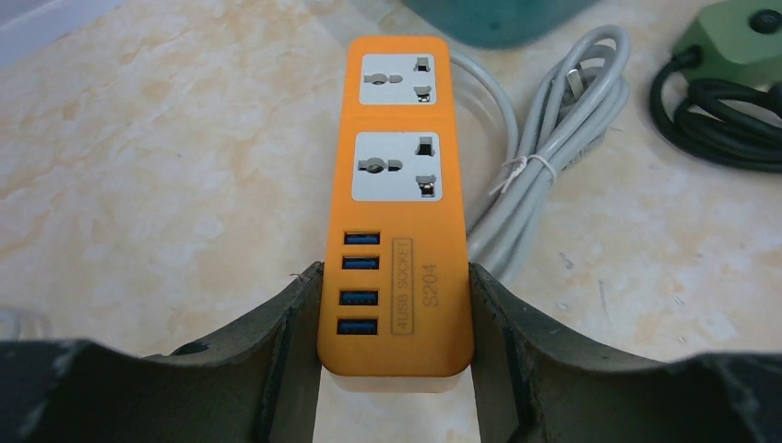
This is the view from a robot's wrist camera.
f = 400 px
Q: Would you say the orange power strip @ 395,329 is wider than 34 mm?
A: Yes.
Q: Between the green switch box @ 734,29 and the orange power strip @ 395,329, how far is it in millimetres? Number only.
A: 256
Q: Looking at this photo, is the green switch box @ 734,29 or the orange power strip @ 395,329 farther from where the picture was taken?
A: green switch box
